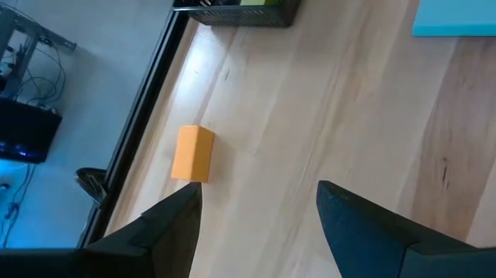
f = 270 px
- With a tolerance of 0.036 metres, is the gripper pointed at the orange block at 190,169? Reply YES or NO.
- NO
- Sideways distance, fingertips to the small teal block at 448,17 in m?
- Right by 0.149 metres
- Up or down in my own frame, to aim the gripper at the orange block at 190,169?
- Down
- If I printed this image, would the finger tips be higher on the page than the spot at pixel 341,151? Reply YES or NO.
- NO
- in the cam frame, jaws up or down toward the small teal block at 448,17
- Up
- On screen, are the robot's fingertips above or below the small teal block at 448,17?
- Below
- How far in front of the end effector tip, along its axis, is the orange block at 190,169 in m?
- 0.161 metres
